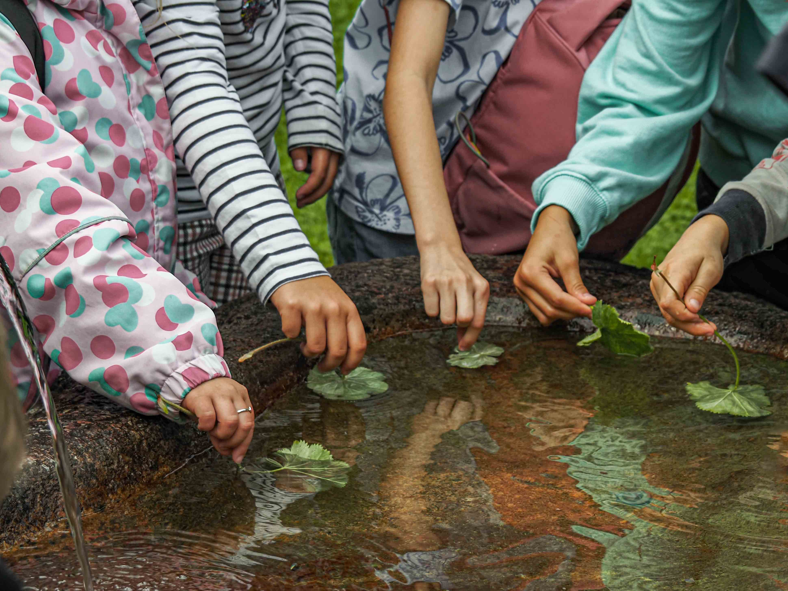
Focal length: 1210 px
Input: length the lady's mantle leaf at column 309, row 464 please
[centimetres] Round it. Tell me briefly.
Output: Probably 9 cm.
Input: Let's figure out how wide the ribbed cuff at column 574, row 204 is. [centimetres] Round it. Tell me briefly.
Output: About 8 cm, judging by the image.
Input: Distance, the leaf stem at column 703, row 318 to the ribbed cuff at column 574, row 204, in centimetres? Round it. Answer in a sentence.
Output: It's about 19 cm.
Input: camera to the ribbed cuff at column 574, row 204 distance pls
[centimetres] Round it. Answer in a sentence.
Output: Its depth is about 123 cm.
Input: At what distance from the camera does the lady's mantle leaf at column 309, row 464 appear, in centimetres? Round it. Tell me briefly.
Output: 97 cm.
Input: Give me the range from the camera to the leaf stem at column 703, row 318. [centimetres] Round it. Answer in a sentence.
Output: I'd say 113 cm.
